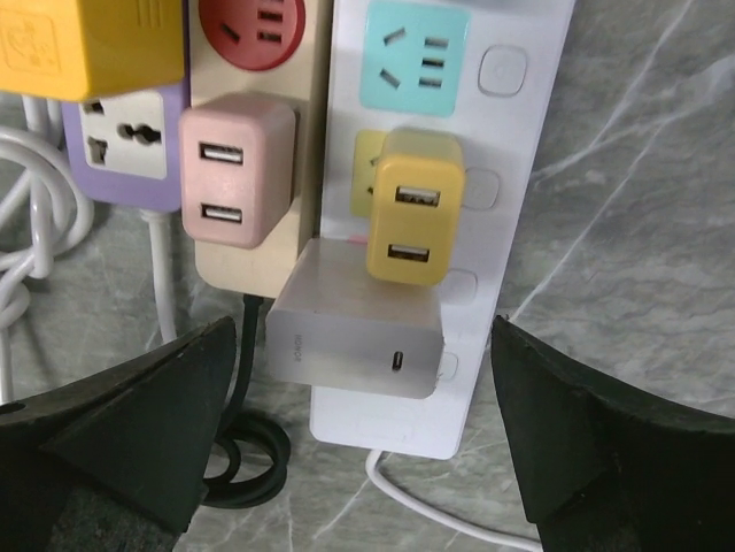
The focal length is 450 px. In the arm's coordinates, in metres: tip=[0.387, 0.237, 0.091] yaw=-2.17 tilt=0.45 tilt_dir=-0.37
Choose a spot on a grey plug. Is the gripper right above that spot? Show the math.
Grey plug: pixel (345, 316)
Spot straight below the gripper: (360, 329)
Error right in the image ≈ -0.002 m
Error up in the image ≈ 0.011 m
Image right, in the arm's axes = (cos(yaw), sin(yaw)) = (cos(-2.17), sin(-2.17)) = (-0.564, -0.826)
Image up, in the arm's axes = (-sin(yaw), cos(yaw)) = (0.826, -0.564)
Move = error right · image right + error up · image up = -0.002 · (-0.564, -0.826) + 0.011 · (0.826, -0.564) = (0.010, -0.005) m
New position = tip + move = (0.387, 0.237) + (0.010, -0.005) = (0.397, 0.232) m
Distance to move = √(0.010² + (-0.005)²) = 0.011 m
Lined up (within 0.02 m)? 0.011 < 0.02, so yes
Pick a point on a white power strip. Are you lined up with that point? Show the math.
White power strip: pixel (511, 150)
Spot straight below the gripper: (360, 329)
Error right in the image ≈ 0.050 m
Error up in the image ≈ 0.051 m
Image right, in the arm's axes = (cos(yaw), sin(yaw)) = (cos(-2.17), sin(-2.17)) = (-0.564, -0.826)
Image up, in the arm's axes = (-sin(yaw), cos(yaw)) = (0.826, -0.564)
Move = error right · image right + error up · image up = 0.050 · (-0.564, -0.826) + 0.051 · (0.826, -0.564) = (0.014, -0.070) m
New position = tip + move = (0.387, 0.237) + (0.014, -0.070) = (0.401, 0.167) m
Distance to move = √(0.014² + (-0.070)²) = 0.071 m
Lined up (within 0.02 m)? 0.071 ≥ 0.02, so no
